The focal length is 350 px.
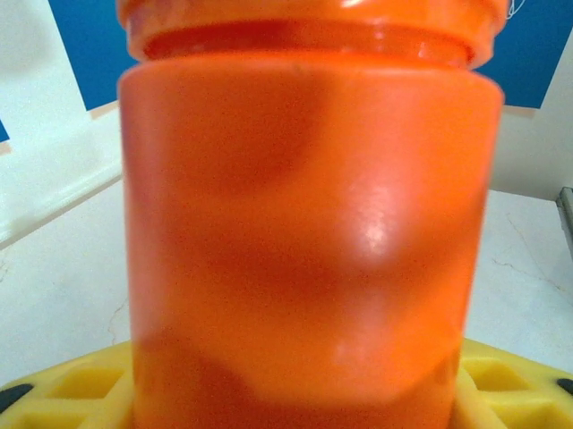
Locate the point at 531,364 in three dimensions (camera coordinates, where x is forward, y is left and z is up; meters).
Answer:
(0.067, -0.047, -0.029)

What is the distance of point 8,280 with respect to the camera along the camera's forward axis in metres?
0.432

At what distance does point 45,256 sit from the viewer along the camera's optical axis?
0.467m

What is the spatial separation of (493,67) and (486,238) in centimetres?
27.7

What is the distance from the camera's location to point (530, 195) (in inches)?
24.45

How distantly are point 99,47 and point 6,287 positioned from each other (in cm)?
39.2

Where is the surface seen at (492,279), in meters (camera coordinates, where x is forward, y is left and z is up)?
(0.419, -0.247, -0.078)

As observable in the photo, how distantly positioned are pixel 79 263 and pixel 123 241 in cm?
6.1

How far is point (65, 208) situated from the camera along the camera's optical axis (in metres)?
0.571

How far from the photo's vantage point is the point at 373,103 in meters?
0.042

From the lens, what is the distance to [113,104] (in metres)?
0.614

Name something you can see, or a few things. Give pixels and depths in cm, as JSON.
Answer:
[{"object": "orange bottle", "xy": [304, 232], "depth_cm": 4.4}]

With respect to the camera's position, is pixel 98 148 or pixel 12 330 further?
pixel 98 148

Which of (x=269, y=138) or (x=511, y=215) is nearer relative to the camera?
(x=269, y=138)

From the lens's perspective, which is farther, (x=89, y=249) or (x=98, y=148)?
(x=98, y=148)

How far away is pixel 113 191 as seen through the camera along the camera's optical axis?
0.602 m

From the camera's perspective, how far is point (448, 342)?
2.11 inches

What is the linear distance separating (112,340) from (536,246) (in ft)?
1.747
